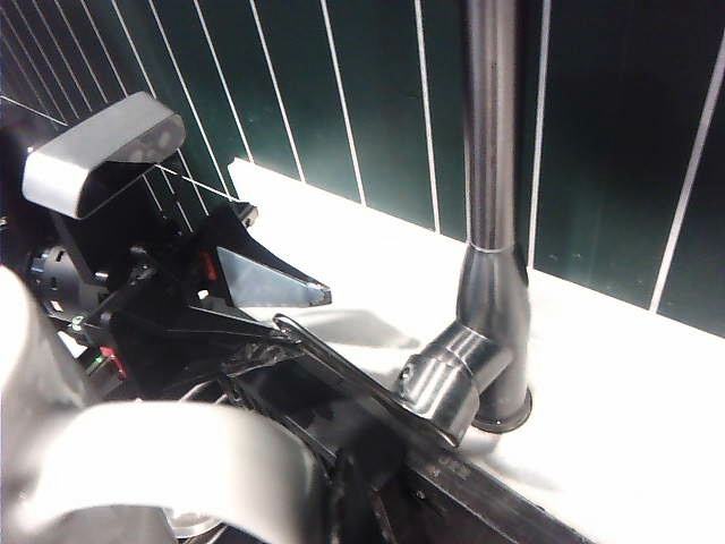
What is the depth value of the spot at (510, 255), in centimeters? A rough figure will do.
Close to 25 centimeters.

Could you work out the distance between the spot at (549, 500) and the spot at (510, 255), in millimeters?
Best guess: 150 millimeters.

